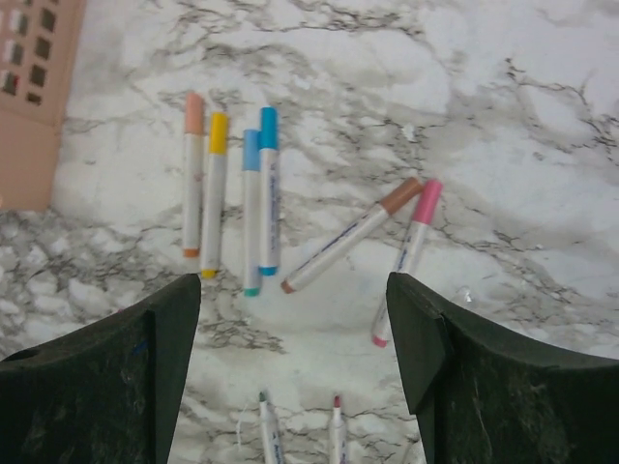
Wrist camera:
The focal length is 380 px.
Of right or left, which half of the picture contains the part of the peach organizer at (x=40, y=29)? left
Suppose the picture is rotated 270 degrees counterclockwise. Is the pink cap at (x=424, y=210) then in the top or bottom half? bottom
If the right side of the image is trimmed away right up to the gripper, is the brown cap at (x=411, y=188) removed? yes
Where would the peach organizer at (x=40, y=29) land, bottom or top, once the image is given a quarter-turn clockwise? top
